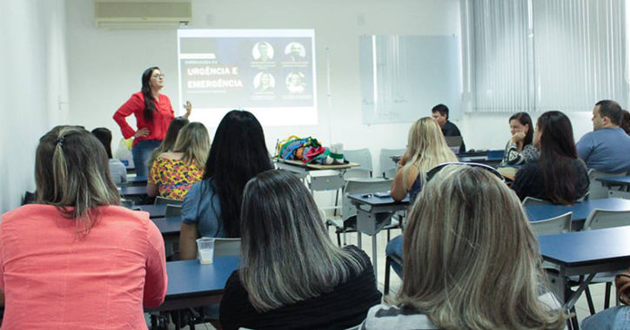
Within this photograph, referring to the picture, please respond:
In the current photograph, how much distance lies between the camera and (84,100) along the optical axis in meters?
8.16

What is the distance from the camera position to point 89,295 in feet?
5.45

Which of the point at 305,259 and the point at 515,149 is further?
the point at 515,149

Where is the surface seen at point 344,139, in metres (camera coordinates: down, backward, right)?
(-0.37, -9.01, 0.42)

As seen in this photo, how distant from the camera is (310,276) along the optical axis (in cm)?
165

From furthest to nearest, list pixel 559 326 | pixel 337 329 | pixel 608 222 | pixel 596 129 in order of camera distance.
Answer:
pixel 596 129 > pixel 608 222 > pixel 337 329 > pixel 559 326

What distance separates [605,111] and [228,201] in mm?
3997

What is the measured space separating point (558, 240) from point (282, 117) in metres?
6.40

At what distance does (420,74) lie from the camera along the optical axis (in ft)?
30.2

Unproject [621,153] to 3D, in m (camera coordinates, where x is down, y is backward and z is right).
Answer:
(-0.10, -5.26, 2.61)

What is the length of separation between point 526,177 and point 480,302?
2.94 m

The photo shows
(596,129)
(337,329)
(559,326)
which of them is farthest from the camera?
(596,129)

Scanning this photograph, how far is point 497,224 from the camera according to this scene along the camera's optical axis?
3.75 feet

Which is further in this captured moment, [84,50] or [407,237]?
[84,50]

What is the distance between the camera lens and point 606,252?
2361 millimetres

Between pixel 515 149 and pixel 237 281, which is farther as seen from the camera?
pixel 515 149

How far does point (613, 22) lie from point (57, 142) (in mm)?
6180

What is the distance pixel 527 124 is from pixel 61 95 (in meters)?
4.97

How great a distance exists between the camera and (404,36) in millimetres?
9117

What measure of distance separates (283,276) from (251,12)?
24.2ft

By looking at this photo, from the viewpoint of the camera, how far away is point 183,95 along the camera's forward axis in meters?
8.43

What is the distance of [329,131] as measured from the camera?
29.3ft

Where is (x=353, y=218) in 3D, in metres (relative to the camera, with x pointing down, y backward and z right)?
(0.43, -4.98, 0.31)
